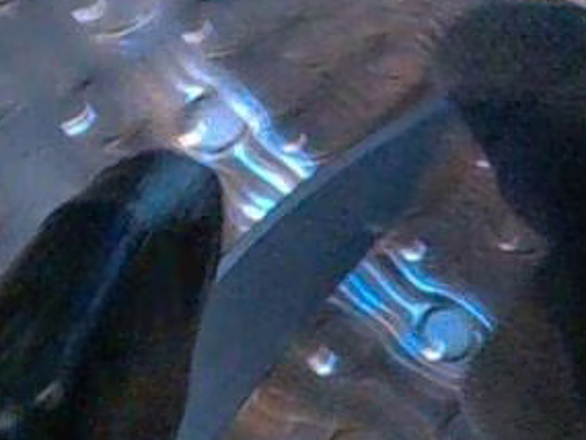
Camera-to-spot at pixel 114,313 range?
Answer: About 7.0 centimeters.
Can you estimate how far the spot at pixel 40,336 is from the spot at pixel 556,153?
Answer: Roughly 5.6 centimeters.
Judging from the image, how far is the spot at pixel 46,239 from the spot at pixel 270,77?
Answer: Roughly 27.2 centimeters in a straight line.
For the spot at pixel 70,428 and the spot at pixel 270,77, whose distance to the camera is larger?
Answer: The spot at pixel 270,77 lies farther out.
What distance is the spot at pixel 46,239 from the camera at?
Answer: Its depth is about 7.4 centimeters.
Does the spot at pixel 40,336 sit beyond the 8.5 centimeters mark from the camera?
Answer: nope
